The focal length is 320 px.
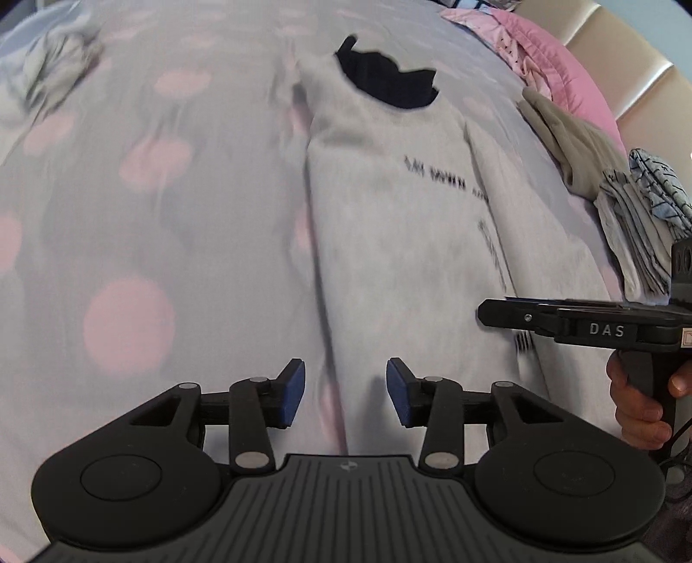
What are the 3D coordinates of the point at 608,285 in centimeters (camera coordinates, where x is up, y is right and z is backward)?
(1.2, 43.3, -41.1)

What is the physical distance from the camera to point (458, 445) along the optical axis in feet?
0.215

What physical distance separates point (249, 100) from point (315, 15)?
1.408ft

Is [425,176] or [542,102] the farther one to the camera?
[542,102]

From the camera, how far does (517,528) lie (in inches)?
1.51

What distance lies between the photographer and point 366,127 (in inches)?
13.03

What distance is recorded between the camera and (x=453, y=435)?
0.228ft

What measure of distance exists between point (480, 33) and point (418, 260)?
1.174 metres

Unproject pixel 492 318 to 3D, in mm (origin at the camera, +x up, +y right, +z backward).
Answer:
(-20, 118, -246)

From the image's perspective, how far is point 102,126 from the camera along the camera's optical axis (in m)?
0.240

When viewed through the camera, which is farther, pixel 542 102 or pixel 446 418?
pixel 542 102

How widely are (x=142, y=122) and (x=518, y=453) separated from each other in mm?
384

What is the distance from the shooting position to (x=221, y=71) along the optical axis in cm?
32.7

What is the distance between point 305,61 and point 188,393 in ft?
1.273

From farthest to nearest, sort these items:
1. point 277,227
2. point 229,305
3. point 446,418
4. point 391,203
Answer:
point 391,203 → point 277,227 → point 229,305 → point 446,418

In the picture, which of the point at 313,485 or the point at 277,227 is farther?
the point at 277,227

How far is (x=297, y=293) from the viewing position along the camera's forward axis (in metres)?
0.237

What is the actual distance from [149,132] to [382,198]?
9.70 inches

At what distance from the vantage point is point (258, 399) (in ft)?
0.290

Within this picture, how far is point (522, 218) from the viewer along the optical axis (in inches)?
13.35

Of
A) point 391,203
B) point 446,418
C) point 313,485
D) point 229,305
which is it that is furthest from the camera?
point 391,203

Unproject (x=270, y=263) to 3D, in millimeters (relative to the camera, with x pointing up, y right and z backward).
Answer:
(22, -57, -240)

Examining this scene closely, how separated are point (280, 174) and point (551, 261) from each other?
1.023ft
